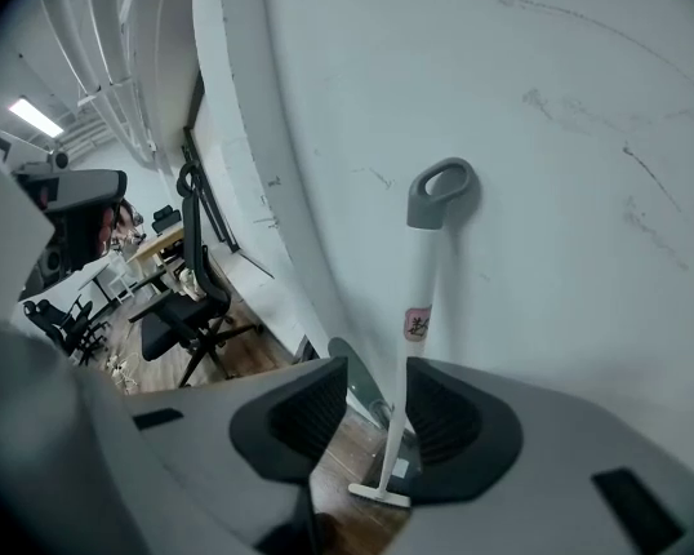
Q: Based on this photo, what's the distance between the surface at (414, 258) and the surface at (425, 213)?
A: 31 mm
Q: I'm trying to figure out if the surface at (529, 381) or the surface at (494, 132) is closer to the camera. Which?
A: the surface at (494, 132)
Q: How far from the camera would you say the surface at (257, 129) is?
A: 151 mm
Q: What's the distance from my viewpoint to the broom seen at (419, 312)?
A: 127 mm
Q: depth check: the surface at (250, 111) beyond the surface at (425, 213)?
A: yes
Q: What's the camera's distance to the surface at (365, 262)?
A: 197 mm
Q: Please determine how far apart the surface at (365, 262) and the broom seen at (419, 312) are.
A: 86 mm
